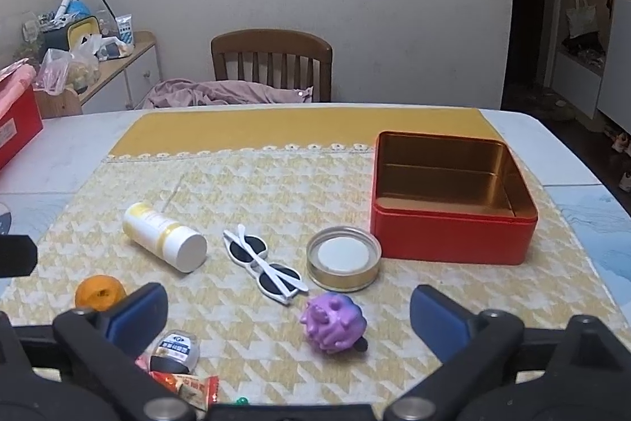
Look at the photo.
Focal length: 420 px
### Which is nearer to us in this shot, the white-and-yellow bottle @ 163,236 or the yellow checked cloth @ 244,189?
The white-and-yellow bottle.

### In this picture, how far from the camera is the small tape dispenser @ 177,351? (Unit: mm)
334mm.

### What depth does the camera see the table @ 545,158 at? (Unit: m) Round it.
0.62m.

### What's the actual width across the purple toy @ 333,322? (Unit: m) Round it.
0.05m.

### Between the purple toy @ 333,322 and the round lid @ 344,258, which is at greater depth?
The round lid.

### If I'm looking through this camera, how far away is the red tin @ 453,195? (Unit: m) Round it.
0.55m.

